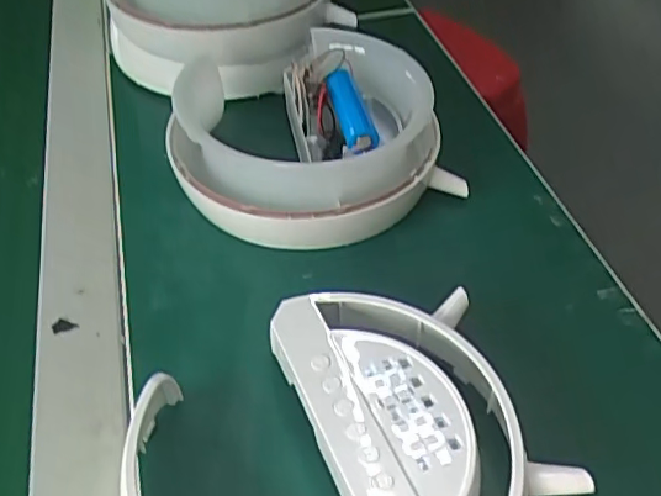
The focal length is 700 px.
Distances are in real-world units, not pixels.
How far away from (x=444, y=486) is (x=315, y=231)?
0.158m

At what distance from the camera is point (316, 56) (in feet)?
1.471

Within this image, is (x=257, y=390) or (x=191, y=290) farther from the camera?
(x=191, y=290)

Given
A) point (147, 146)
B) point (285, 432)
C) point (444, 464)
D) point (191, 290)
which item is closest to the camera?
point (444, 464)

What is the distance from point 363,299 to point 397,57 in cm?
19.5

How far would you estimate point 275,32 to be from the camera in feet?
1.528

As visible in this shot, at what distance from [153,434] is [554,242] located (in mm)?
235

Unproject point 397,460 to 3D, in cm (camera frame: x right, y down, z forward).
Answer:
(2.5, 7.9, 25.8)

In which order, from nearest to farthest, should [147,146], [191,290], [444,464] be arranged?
[444,464], [191,290], [147,146]

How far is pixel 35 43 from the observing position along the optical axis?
0.557 m

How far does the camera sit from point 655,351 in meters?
0.330

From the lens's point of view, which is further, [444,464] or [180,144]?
[180,144]

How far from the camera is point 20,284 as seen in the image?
380 mm

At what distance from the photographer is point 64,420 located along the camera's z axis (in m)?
0.307

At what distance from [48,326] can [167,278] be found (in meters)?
0.063

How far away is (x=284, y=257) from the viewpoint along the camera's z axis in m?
0.380

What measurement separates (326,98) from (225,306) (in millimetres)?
155

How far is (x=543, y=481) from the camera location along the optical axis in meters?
0.259

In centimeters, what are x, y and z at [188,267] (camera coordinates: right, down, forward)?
(-7.6, 1.0, 37.3)

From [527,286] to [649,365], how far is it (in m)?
0.070

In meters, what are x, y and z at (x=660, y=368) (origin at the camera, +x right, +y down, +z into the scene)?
(0.154, 0.056, 0.325)

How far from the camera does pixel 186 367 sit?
32.8cm

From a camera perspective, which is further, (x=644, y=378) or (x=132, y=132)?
(x=132, y=132)
